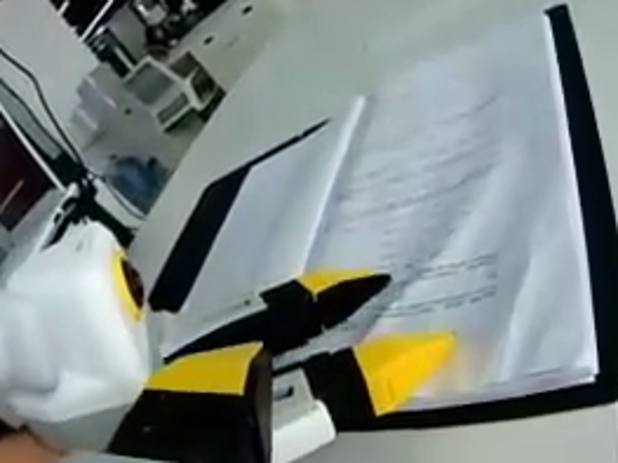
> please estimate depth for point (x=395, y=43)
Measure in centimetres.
52.7 centimetres
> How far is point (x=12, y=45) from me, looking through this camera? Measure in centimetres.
375.4 centimetres
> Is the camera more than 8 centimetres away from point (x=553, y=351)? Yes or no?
yes
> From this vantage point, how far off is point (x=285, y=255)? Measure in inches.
14.4 inches
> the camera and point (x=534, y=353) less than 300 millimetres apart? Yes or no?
yes
